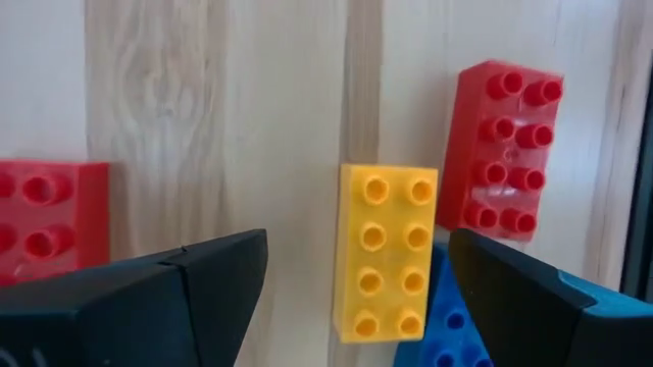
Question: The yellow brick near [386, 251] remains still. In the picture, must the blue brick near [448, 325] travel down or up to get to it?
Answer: up

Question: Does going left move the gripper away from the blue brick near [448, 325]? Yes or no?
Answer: Yes

